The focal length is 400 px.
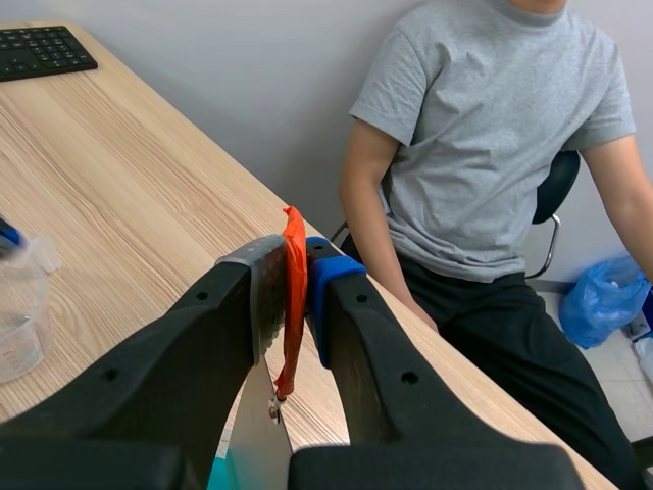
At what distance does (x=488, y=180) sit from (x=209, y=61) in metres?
0.611

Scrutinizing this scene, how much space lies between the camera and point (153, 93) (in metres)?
0.681

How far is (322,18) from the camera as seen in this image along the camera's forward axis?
786mm

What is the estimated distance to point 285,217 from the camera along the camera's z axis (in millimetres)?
587

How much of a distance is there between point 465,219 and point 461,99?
0.227 meters

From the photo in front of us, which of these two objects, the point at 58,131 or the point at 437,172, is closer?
the point at 58,131

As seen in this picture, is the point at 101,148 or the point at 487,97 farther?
the point at 487,97

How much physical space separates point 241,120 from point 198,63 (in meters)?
0.155

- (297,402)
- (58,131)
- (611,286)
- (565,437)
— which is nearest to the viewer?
(297,402)

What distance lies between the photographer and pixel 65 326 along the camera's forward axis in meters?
0.400

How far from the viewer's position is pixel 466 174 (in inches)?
29.69

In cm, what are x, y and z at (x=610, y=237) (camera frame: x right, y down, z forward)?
(101.5, -2.1, 144.1)

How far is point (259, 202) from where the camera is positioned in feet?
1.940

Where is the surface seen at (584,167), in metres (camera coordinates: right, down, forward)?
(0.717, -0.215, 1.127)

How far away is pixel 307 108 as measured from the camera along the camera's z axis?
3.056 ft

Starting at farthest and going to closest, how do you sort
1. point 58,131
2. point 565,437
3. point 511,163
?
point 511,163
point 565,437
point 58,131

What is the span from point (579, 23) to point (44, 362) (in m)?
0.919

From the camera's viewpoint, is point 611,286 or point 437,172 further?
point 611,286

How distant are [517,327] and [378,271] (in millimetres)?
291

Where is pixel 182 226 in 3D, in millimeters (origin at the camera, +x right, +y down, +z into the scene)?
(-197, -22, 523)

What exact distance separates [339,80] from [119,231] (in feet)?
1.958

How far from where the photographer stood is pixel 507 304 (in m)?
0.796

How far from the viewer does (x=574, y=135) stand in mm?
779
